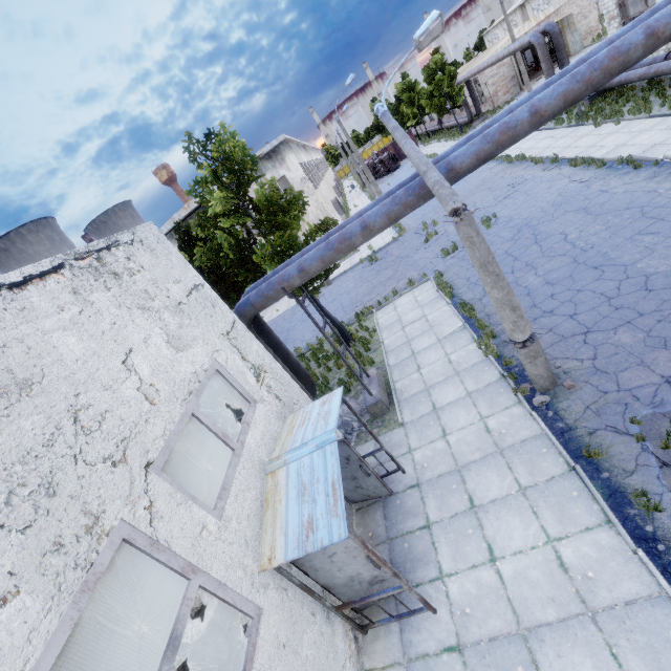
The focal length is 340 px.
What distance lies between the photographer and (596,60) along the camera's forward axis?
6.56 m

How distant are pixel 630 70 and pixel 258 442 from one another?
27.5 m

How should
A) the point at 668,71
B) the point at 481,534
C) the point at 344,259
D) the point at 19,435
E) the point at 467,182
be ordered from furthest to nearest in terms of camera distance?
the point at 344,259, the point at 467,182, the point at 668,71, the point at 481,534, the point at 19,435

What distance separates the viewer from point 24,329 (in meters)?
3.90

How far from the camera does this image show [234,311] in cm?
910

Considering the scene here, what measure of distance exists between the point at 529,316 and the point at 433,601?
791 cm

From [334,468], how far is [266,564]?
5.42ft

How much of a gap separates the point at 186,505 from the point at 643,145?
20.1 metres

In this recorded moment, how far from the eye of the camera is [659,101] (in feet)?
53.0

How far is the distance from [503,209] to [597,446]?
1421 cm

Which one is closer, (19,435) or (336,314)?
(19,435)

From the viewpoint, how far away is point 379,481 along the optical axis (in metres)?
7.85

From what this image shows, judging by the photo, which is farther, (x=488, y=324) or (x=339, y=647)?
(x=488, y=324)

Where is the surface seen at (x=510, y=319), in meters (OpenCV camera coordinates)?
(3.75, -0.35, 7.20)

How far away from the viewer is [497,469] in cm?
717

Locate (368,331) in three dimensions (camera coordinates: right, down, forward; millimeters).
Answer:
(1450, -161, 14727)

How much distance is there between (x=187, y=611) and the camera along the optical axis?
153 inches

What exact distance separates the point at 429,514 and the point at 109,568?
9.03 m

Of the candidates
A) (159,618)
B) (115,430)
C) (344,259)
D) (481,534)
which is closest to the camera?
(115,430)

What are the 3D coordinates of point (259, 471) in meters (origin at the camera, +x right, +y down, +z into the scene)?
(-1.39, 2.49, 6.14)

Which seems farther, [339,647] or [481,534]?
[481,534]

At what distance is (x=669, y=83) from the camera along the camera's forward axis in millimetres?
17094

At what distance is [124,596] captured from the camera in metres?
9.66
